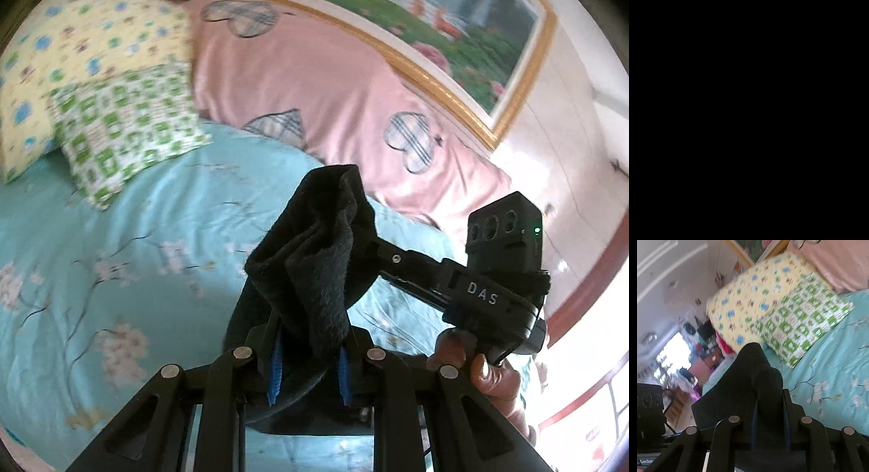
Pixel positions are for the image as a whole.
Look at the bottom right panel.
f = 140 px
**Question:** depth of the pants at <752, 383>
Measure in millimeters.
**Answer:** 116

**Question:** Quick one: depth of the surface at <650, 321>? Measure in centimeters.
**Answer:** 267.1

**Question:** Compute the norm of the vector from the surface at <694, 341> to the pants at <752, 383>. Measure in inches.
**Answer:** 118.4

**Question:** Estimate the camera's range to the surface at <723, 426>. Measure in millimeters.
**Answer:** 74

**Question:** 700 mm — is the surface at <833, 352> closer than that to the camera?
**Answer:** Yes.

